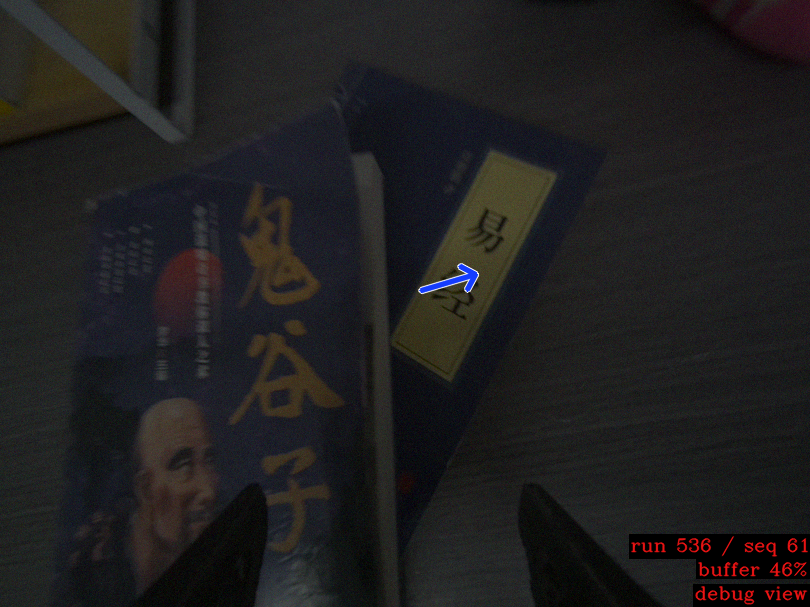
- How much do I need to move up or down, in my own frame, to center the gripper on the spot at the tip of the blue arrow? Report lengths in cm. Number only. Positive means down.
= -3.6
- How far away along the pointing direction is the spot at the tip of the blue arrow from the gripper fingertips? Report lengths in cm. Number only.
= 6.8
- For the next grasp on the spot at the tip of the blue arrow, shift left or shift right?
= right
